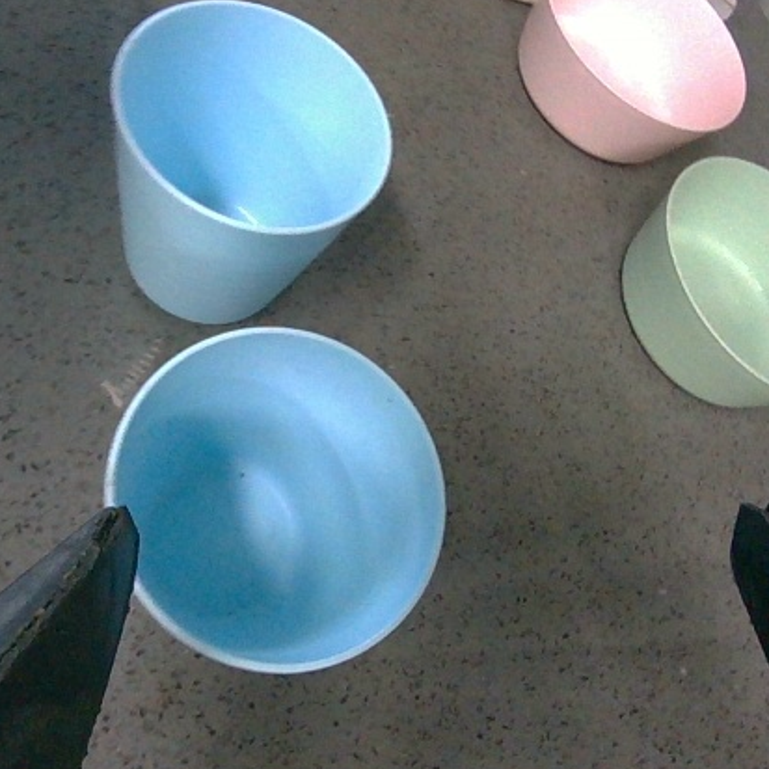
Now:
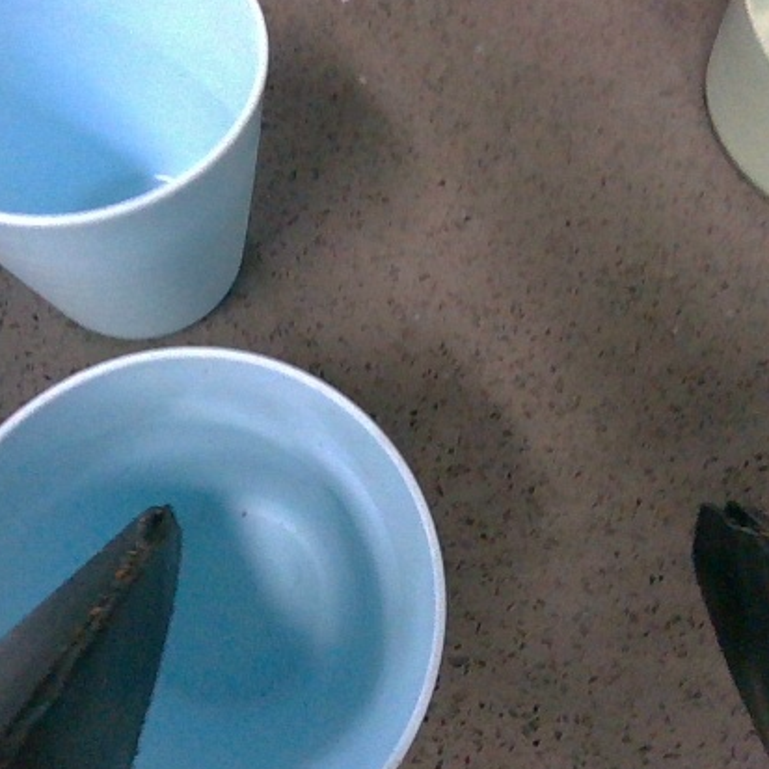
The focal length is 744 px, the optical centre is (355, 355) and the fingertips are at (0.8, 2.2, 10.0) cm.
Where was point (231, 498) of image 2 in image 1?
[237, 459]
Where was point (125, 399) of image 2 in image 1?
[248, 358]
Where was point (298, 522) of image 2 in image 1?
[284, 493]
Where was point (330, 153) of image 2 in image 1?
[356, 227]
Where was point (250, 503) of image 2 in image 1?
[249, 468]
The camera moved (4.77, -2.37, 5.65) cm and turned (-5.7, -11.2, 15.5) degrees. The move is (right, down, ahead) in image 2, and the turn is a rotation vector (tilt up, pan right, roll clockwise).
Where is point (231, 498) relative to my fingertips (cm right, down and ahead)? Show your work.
Match in image 1: (237, 459)
Lens distortion: small
Without the rotation = (237, 459) rotated by (5.7, 11.2, -15.5) degrees = (404, 392)
Shift in x = 404 - 231 = 173 px
Pixels from centre = 404 - 355 = 49 px
Depth = (focal length · move right - pixels from centre · move ahead) / shift = (744 · 4.77 - 49 · 5.65) / 173 = (3548.88 - 276.85) / 173 = 3272.03 / 173 = 18.9 cm
Right of the camera = (x - centre x) · depth / focal length = (231 - 355) · 18.9 / 744 = -3.1 cm
Down from the camera = (y - centre y) · depth / focal length = (498 - 355) · 18.9 / 744 = 3.6 cm
From the fingertips = (right, down, depth) - fingertips = (-3.1, 3.6, 18.9) - (0.8, 2.2, 10.0) = (-3.9, 1.4, 8.9) cm
If I closed now, would that point be between the fingertips? no
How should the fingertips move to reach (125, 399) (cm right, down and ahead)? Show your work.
Match in image 1: (248, 358)
Lens distortion: small
Without the rotation = (248, 358) rotated by (5.7, 11.2, -15.5) degrees = (387, 294)
Shift in x = 387 - 125 = 262 px
Pixels from centre = 387 - 355 = 32 px
Depth = (focal length · move right - pixels from centre · move ahead) / shift = (744 · 4.77 - 32 · 5.65) / 262 = (3548.88 - 180.8) / 262 = 3368.08 / 262 = 12.9 cm
Right of the camera = (x - centre x) · depth / focal length = (125 - 355) · 12.9 / 744 = -4.0 cm
Down from the camera = (y - centre y) · depth / focal length = (399 - 355) · 12.9 / 744 = 0.8 cm
From the fingertips = (right, down, depth) - fingertips = (-4.0, 0.8, 12.9) - (0.8, 2.2, 10.0) = (-4.8, -1.4, 2.9) cm
If I closed now, would that point be between the fingertips? no
